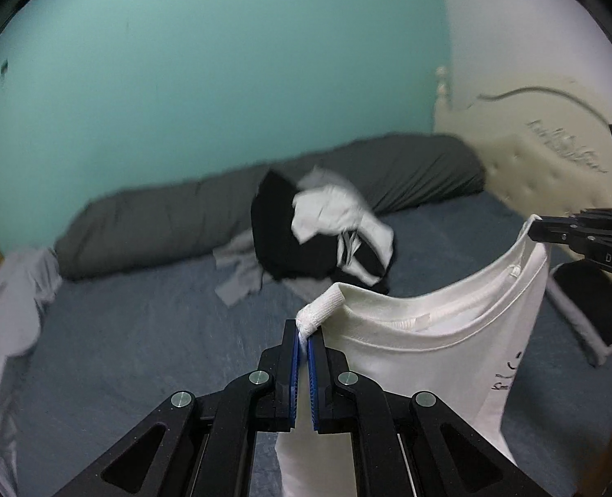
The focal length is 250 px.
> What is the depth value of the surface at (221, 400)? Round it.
6 cm.
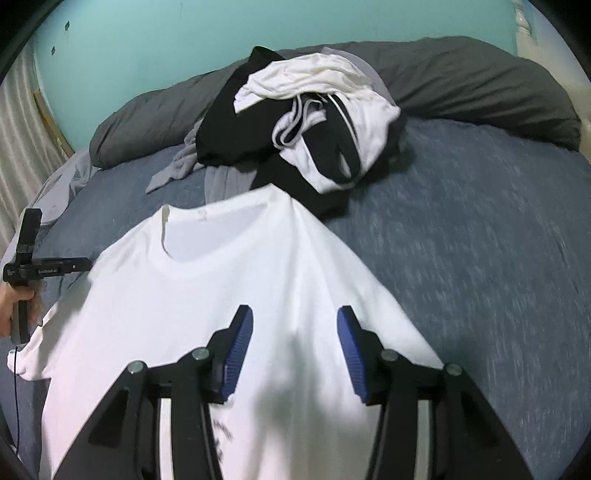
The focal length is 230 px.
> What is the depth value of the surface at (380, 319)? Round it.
15 cm.
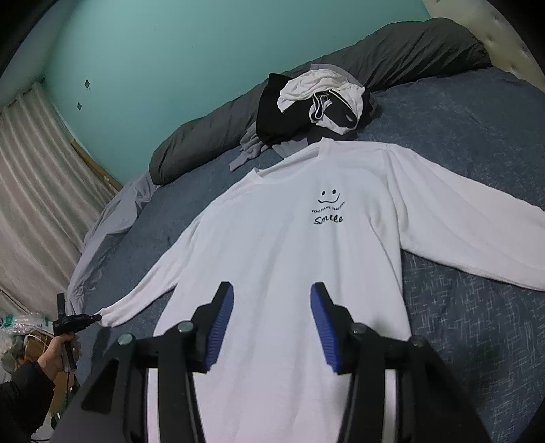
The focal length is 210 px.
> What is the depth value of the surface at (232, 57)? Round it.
84 cm.
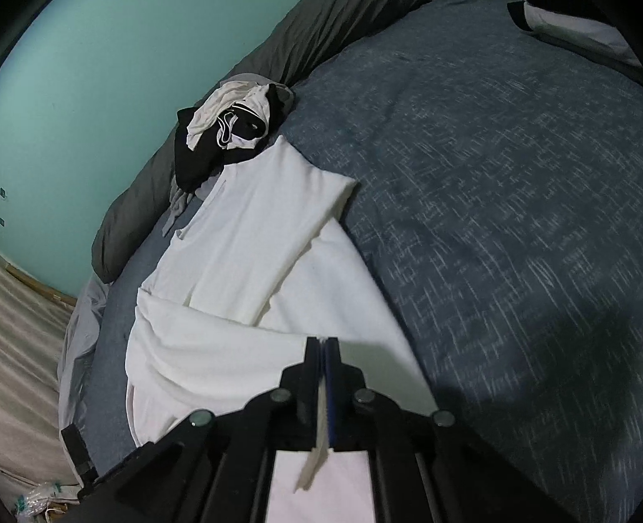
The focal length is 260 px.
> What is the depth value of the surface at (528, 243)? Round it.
11 cm.
